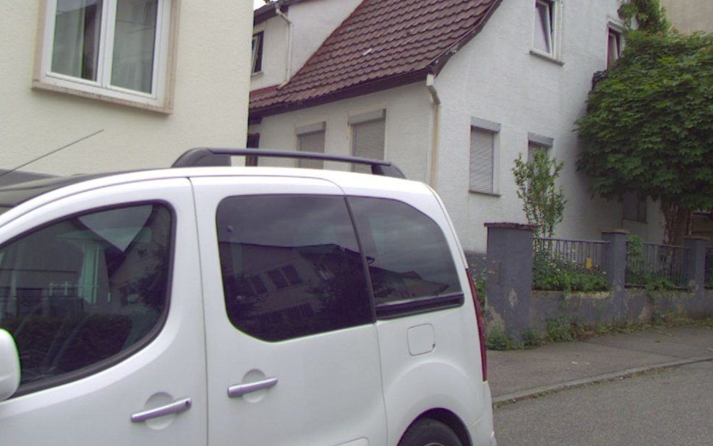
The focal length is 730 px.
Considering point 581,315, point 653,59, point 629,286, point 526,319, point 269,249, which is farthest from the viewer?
point 653,59

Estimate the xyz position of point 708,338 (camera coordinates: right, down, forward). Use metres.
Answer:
(4.71, 1.50, 10.77)

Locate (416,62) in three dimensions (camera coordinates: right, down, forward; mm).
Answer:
(870, -2352, 11253)

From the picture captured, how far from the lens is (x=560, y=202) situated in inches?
453

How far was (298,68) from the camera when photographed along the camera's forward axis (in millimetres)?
15287

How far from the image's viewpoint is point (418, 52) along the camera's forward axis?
38.9 ft

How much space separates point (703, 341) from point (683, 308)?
2.33 meters

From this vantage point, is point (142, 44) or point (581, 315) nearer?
point (142, 44)

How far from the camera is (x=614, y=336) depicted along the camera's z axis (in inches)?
419

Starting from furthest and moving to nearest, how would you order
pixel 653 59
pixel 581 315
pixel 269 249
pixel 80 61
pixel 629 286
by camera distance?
pixel 653 59
pixel 629 286
pixel 581 315
pixel 80 61
pixel 269 249

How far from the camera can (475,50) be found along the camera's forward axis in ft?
39.8

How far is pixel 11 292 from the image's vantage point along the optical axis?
135 inches

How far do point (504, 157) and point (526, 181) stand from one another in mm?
683

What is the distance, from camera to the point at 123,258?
266 cm

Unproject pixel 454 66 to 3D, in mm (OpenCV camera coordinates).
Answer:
(1495, -2386, 11787)

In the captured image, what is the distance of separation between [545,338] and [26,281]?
816 cm

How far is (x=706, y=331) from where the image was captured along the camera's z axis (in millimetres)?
11306

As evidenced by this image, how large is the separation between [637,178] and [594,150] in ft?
3.68

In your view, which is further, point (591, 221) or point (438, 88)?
point (591, 221)

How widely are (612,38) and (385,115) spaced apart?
563 centimetres

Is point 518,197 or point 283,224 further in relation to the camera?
point 518,197

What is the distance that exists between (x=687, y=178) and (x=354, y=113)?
539 cm

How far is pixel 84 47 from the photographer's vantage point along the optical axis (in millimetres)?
7221
